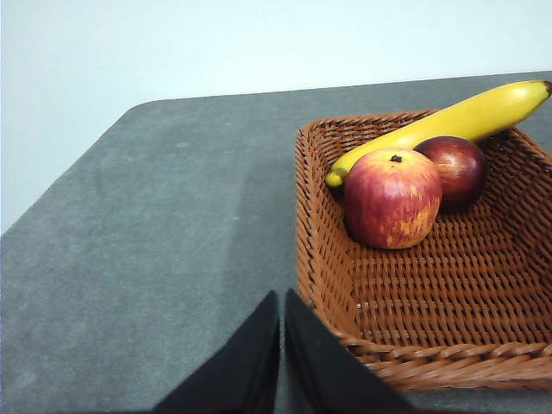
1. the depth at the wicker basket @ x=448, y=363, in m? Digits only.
0.170
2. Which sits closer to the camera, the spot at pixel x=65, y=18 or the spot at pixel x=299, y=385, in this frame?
spot at pixel x=299, y=385
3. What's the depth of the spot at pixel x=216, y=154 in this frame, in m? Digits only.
0.494
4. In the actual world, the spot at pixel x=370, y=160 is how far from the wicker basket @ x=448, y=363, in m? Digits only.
0.154
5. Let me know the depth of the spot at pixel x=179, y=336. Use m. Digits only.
0.258
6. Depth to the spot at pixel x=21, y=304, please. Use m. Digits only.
0.296
